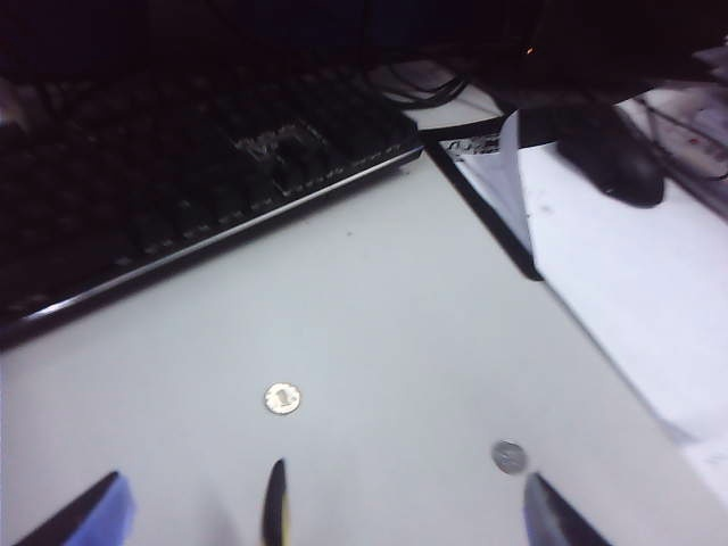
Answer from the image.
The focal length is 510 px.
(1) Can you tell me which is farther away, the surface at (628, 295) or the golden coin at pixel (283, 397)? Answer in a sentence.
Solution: Of the surface at (628, 295) and the golden coin at pixel (283, 397), the more remote from the camera is the surface at (628, 295).
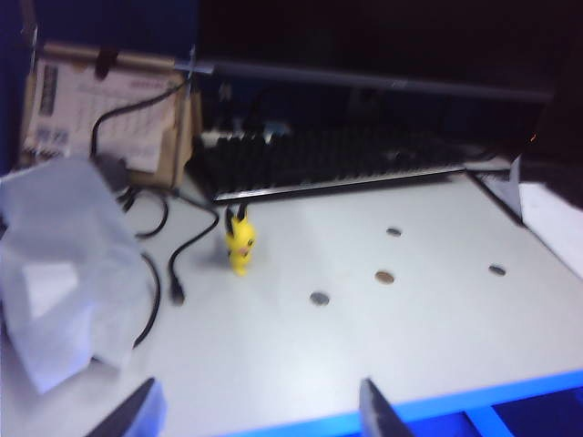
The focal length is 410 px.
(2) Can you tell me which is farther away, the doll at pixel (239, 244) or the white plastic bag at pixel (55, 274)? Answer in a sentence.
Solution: Of the doll at pixel (239, 244) and the white plastic bag at pixel (55, 274), the more remote from the camera is the doll.
